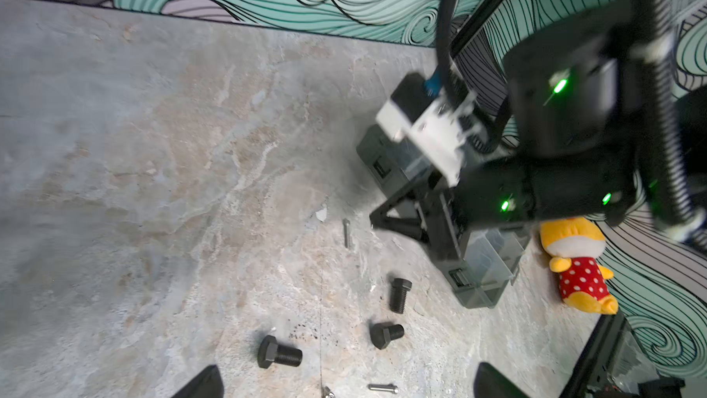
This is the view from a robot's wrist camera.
To separate the screw @ <384, 332> from the black bolt @ <272, 352> by inserting the gripper between them, on which side of the black bolt @ <272, 352> does it enter in the image, right or left? right
Which side of the screw @ <384, 332> is the inner side, facing the black bolt @ <272, 352>, in the image, right or left? left
